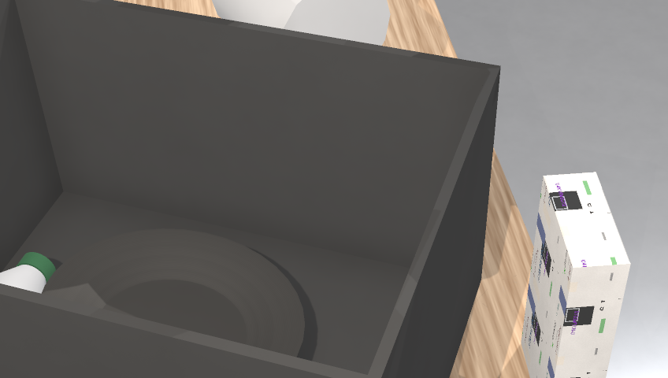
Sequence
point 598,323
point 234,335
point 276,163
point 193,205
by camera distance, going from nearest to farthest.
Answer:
point 598,323, point 234,335, point 276,163, point 193,205

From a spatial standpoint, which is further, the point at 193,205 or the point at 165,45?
the point at 193,205

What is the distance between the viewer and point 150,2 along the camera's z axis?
1270 millimetres

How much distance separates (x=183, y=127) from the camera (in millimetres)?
921

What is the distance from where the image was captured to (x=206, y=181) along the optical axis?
3.132 ft

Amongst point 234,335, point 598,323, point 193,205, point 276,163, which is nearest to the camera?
point 598,323

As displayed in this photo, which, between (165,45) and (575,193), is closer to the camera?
(575,193)

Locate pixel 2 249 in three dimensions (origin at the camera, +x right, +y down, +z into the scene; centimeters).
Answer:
(-28.2, 5.1, 94.6)

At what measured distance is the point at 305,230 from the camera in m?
0.95

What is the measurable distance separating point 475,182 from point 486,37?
152.4 cm

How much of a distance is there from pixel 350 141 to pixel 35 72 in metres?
0.28

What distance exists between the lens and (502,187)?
40.14 inches

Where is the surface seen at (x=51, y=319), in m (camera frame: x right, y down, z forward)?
(-0.161, 0.075, 0.634)

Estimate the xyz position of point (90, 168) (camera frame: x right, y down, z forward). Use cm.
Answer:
(-21.8, -1.8, 99.4)

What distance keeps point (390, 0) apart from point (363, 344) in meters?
0.51

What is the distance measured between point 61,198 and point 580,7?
157.1 cm

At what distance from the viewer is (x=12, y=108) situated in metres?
0.92

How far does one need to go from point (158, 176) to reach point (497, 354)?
330mm

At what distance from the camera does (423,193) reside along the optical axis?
34.70 inches

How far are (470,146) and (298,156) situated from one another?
211 mm

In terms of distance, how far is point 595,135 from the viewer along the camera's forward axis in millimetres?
2016

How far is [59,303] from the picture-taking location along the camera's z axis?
24.72 inches

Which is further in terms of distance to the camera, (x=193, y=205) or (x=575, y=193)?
(x=193, y=205)
